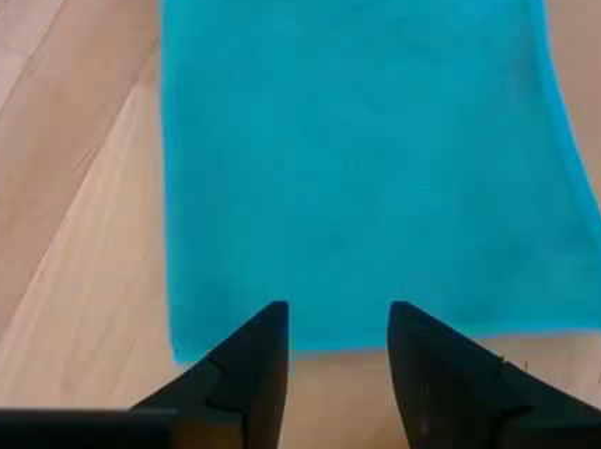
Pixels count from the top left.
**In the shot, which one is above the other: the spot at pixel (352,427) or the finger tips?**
In the shot, the finger tips are above the spot at pixel (352,427).

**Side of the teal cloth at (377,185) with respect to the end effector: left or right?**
Right.

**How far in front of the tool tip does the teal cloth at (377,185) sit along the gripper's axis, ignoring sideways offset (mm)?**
Around 67 mm forward.

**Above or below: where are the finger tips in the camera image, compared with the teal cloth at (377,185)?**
In the camera image, the finger tips are below the teal cloth at (377,185).

